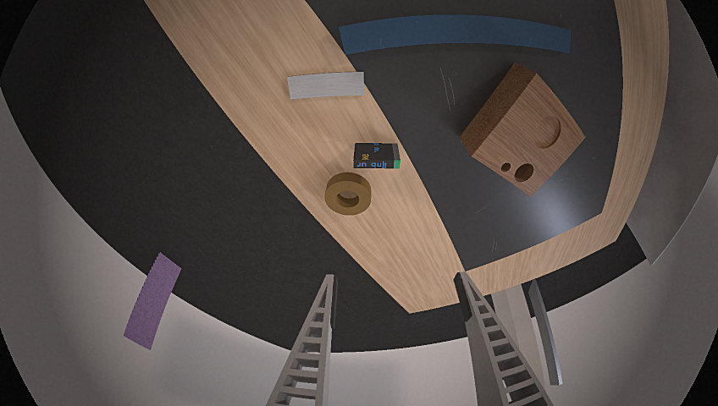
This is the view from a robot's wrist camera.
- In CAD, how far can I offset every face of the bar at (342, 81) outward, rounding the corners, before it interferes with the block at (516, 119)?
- 12.8 cm
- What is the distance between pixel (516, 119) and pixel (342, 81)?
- 18.9 cm
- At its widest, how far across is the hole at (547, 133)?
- 4.3 cm
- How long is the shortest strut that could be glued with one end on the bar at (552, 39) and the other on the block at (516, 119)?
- 2.2 cm
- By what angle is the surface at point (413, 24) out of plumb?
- 90 degrees
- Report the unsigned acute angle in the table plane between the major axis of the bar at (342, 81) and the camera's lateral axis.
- 2 degrees
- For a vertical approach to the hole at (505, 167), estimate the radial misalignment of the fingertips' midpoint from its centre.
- 15.2 cm
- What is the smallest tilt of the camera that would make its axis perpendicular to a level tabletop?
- 44 degrees
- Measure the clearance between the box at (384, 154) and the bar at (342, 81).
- 6.2 cm
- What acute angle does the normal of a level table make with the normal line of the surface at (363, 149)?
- 90 degrees
